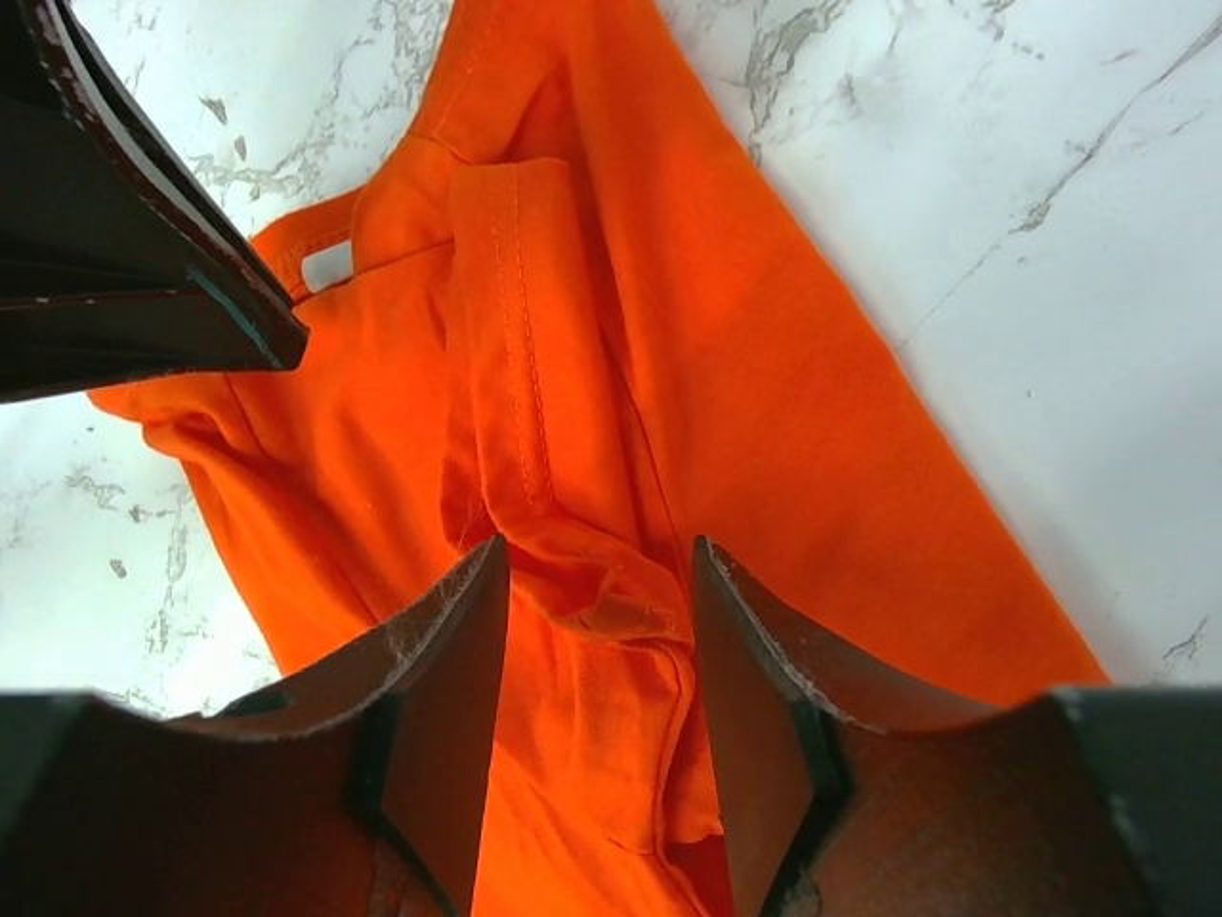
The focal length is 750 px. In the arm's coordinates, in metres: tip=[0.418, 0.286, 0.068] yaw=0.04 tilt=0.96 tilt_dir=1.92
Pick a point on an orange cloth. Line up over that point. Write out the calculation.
Orange cloth: pixel (587, 352)
Where the gripper would land: (649, 551)
Gap right in the picture: about -0.015 m
Gap up in the picture: about 0.048 m
Picture right, in the arm's axes = (cos(yaw), sin(yaw)) = (cos(0.04), sin(0.04)) = (0.999, 0.040)
Picture up, in the arm's axes = (-sin(yaw), cos(yaw)) = (-0.040, 0.999)
Move = gap right * picture right + gap up * picture up = -0.015 * (0.999, 0.040) + 0.048 * (-0.040, 0.999) = (-0.017, 0.047) m
Target = tip + move = (0.418, 0.286) + (-0.017, 0.047) = (0.401, 0.333) m
Length of the move = sqrt((-0.017)^2 + 0.047^2) = 0.050 m
Lined up before the move (within 0.02 m)? 0.050 >= 0.02, so no
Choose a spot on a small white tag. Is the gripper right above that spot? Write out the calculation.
Small white tag: pixel (325, 268)
Where the gripper would land: (649, 551)
Gap right in the picture: about -0.102 m
Gap up in the picture: about 0.080 m
Picture right, in the arm's axes = (cos(yaw), sin(yaw)) = (cos(0.04), sin(0.04)) = (0.999, 0.040)
Picture up, in the arm's axes = (-sin(yaw), cos(yaw)) = (-0.040, 0.999)
Move = gap right * picture right + gap up * picture up = -0.102 * (0.999, 0.040) + 0.080 * (-0.040, 0.999) = (-0.105, 0.076) m
Target = tip + move = (0.418, 0.286) + (-0.105, 0.076) = (0.313, 0.362) m
Length of the move = sqrt((-0.105)^2 + 0.076^2) = 0.130 m
Lined up (within 0.02 m)? 0.130 >= 0.02, so no
